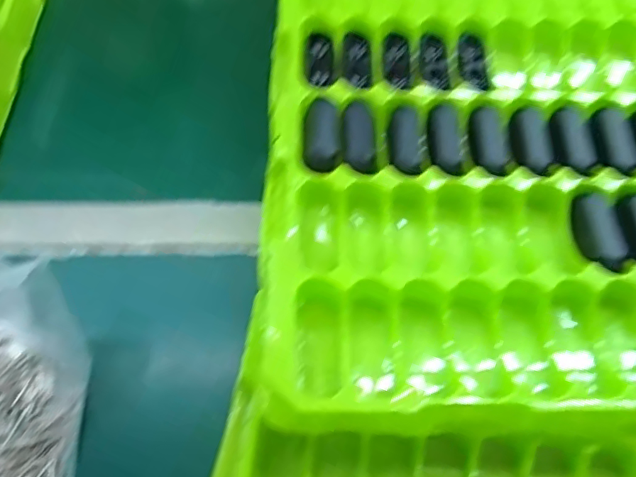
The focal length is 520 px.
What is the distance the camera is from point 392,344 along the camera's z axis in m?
0.31

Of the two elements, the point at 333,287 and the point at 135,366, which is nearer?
the point at 333,287

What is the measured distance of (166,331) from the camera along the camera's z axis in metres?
0.37

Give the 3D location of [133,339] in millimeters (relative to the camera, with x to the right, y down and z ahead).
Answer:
(-122, 67, 349)

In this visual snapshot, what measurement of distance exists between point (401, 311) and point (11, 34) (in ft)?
1.45

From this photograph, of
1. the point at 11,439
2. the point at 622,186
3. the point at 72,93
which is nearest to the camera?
the point at 11,439

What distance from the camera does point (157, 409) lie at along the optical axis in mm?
358

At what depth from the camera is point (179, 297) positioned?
37.7 centimetres

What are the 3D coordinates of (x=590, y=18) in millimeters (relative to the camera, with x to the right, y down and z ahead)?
(221, -178, 408)

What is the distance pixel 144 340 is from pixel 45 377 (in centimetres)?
6.0

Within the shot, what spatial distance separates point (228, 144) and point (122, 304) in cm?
32.3

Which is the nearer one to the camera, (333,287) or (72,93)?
(333,287)

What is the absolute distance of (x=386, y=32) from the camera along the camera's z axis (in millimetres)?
416

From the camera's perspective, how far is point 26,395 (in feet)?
1.05

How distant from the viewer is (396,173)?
1.175 ft

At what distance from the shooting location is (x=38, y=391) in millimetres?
323

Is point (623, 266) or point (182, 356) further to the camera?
point (182, 356)

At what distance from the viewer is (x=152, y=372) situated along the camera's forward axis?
35.6 cm

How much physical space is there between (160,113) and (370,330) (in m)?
0.38

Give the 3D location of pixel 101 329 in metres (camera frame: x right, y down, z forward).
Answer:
(-0.137, 0.057, 0.333)

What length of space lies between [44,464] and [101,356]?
0.213ft

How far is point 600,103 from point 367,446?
0.30 m

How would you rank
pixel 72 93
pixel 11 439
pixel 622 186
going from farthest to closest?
1. pixel 72 93
2. pixel 622 186
3. pixel 11 439
